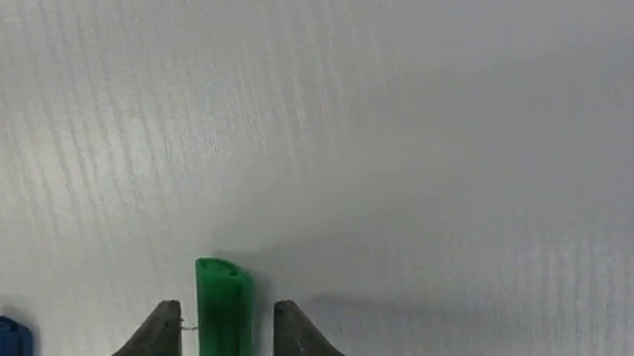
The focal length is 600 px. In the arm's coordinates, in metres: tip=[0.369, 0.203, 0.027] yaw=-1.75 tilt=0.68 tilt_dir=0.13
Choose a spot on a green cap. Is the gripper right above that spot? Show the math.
Green cap: pixel (224, 287)
Where the gripper would land: (231, 308)
Offset right in the image ~ -0.001 m
Offset up in the image ~ 0.006 m
Image right, in the arm's axes = (cos(yaw), sin(yaw)) = (cos(-1.75), sin(-1.75)) = (-0.178, -0.984)
Image up, in the arm's axes = (-sin(yaw), cos(yaw)) = (0.984, -0.178)
Move = offset right * image right + offset up * image up = -0.001 * (-0.178, -0.984) + 0.006 * (0.984, -0.178) = (0.006, 0.000) m
Goal = tip + move = (0.369, 0.203) + (0.006, 0.000) = (0.375, 0.203) m
Length of the move = sqrt(0.006**2 + 0.000**2) = 0.006 m
Lined up (within 0.02 m)? 0.006 < 0.02, so yes
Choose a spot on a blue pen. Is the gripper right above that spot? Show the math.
Blue pen: pixel (5, 341)
Where the gripper would land: (231, 308)
Offset right in the image ~ -0.068 m
Offset up in the image ~ -0.016 m
Image right, in the arm's axes = (cos(yaw), sin(yaw)) = (cos(-1.75), sin(-1.75)) = (-0.178, -0.984)
Image up, in the arm's axes = (-sin(yaw), cos(yaw)) = (0.984, -0.178)
Move = offset right * image right + offset up * image up = -0.068 * (-0.178, -0.984) + (-0.016) * (0.984, -0.178) = (-0.004, 0.070) m
Goal = tip + move = (0.369, 0.203) + (-0.004, 0.070) = (0.365, 0.273) m
Length of the move = sqrt((-0.004)**2 + 0.070**2) = 0.070 m
Lined up (within 0.02 m)? 0.070 >= 0.02, so no
